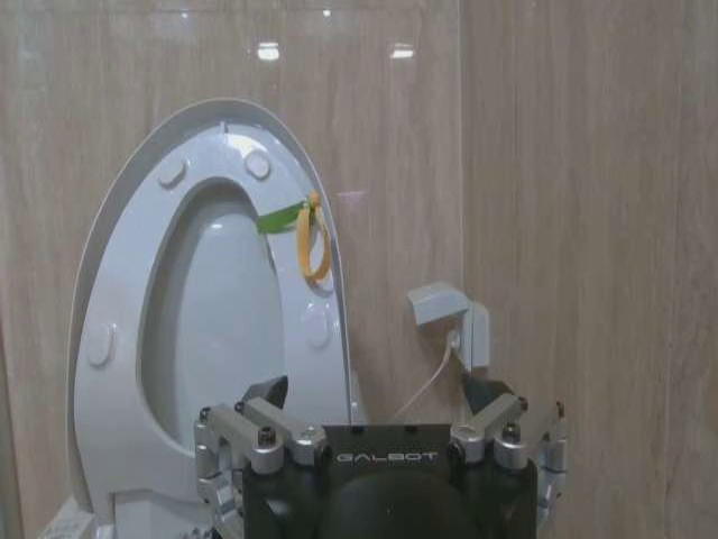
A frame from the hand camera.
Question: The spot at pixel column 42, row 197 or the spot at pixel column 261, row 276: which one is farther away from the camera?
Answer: the spot at pixel column 42, row 197

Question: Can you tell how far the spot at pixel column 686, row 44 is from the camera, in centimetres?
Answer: 30.5 centimetres

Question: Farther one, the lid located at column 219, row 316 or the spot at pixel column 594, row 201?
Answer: the lid located at column 219, row 316

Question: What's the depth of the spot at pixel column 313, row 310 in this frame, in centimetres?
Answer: 50.5 centimetres

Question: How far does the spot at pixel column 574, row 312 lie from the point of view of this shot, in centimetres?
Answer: 45.1 centimetres

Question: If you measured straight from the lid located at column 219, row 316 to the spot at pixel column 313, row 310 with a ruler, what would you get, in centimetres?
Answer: 17.0 centimetres

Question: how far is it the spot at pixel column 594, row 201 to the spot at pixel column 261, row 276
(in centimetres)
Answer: 46.0 centimetres

